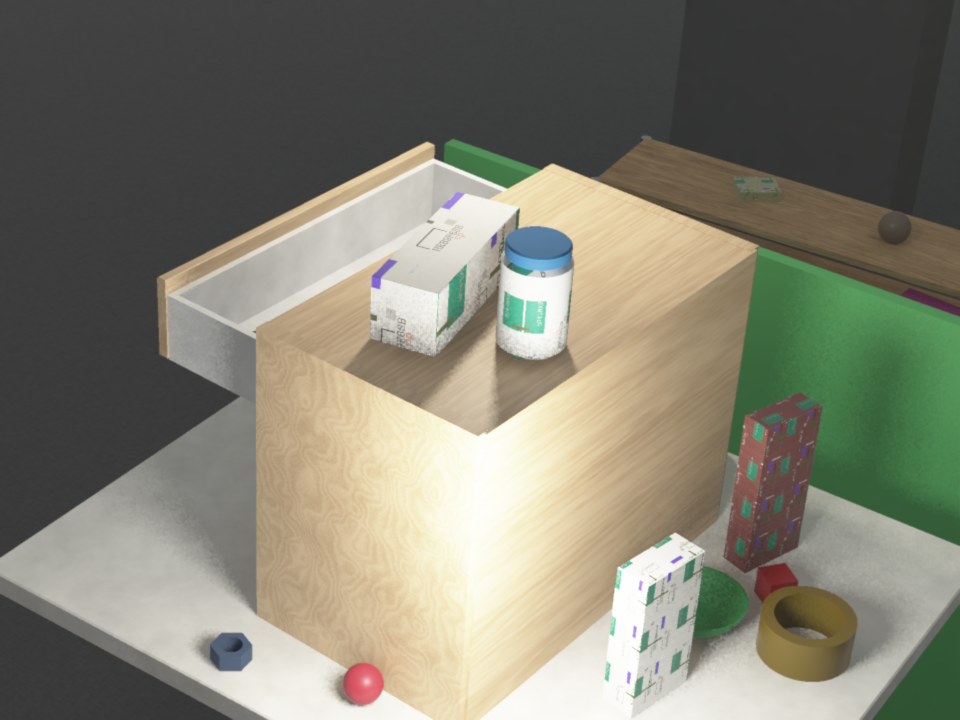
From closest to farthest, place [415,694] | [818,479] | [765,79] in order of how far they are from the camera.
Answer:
[415,694] → [818,479] → [765,79]

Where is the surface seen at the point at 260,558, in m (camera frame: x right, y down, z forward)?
(-0.233, 0.211, 2.116)

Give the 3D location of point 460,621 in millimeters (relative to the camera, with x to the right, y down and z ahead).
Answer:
(-19, 256, 1949)

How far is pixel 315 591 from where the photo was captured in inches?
81.81

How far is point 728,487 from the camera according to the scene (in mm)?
2414

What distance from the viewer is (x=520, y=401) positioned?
1882 mm

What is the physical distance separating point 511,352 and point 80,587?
0.59m

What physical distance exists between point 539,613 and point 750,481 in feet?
1.02

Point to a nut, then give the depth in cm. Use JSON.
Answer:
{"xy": [231, 652], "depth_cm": 207.9}

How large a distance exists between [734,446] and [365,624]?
81.2cm

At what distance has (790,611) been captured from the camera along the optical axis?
7.162 ft

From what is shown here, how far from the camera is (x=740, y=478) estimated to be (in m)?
2.23

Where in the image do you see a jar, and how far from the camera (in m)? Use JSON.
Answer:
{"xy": [535, 292], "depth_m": 1.897}

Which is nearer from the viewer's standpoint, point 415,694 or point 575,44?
point 415,694

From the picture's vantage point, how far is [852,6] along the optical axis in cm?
416.7

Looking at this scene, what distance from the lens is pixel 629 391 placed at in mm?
2037

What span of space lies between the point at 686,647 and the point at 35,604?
2.328 ft

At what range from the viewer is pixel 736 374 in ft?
7.35
